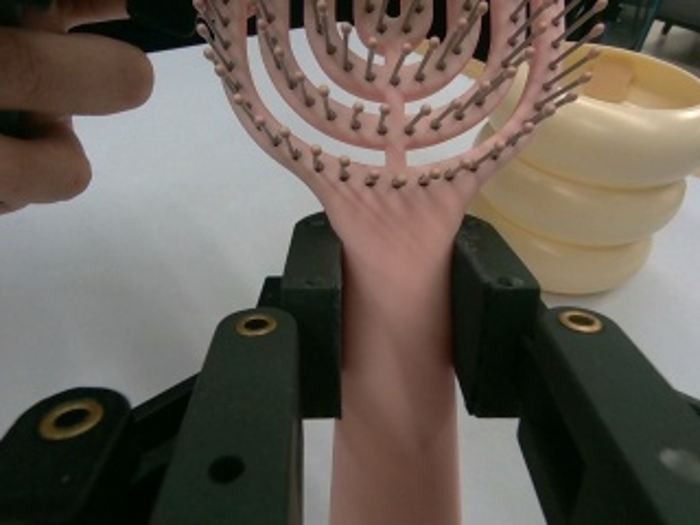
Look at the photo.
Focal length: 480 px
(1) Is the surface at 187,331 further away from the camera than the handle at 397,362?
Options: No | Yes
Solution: Yes
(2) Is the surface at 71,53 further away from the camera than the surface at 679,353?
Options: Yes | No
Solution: No
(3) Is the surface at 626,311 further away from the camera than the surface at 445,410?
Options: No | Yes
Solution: Yes
